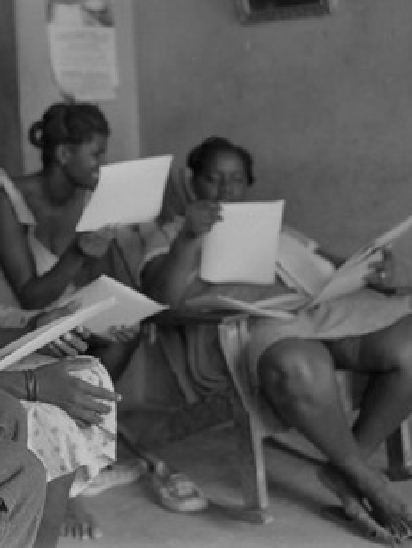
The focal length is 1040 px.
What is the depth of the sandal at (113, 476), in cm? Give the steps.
Edges: (81, 493), (146, 470)
Real size ≈ 23.5 cm
Size in the image = √((146 − 81)² + (493 − 470)²) = 69 px
Depth = focal length × real size ÷ size in the image = 1040 × 23.5 ÷ 69 = 354.2 cm
